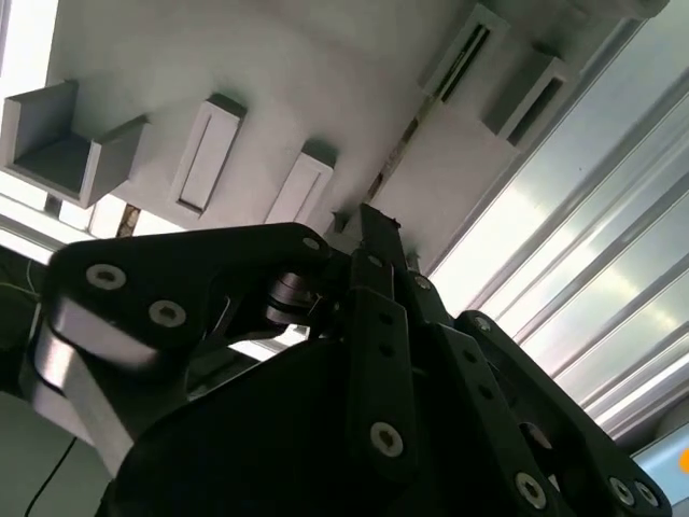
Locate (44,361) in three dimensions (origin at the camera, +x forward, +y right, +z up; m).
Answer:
(0.076, -0.054, -0.019)

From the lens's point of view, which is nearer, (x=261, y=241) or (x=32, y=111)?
(x=261, y=241)

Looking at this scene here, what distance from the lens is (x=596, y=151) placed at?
0.207 meters

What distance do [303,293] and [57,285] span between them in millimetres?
61

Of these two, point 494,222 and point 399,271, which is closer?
point 399,271

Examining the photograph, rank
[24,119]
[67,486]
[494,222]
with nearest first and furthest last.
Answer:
[24,119] < [494,222] < [67,486]

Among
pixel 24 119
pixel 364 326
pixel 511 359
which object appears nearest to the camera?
pixel 364 326

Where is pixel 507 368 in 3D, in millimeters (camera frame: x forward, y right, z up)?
(110, 43, -30)

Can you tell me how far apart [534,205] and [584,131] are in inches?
1.63

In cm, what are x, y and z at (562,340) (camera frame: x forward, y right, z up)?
(26.9, 13.9, -5.4)

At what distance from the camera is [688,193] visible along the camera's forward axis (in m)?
0.215

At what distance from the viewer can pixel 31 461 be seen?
110.3 cm

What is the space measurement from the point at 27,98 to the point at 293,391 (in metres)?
0.174

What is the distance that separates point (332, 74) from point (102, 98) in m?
0.108

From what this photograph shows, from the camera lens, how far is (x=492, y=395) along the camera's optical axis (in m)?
0.086

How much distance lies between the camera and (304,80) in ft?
0.618

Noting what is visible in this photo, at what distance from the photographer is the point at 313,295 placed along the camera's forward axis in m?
0.121

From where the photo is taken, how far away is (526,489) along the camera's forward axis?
0.066m

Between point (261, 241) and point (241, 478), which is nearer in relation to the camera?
point (241, 478)

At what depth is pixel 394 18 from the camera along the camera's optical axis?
176 mm

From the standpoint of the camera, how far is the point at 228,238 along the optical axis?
10.2 centimetres

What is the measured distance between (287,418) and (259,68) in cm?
16.1

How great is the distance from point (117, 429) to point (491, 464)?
0.059 m
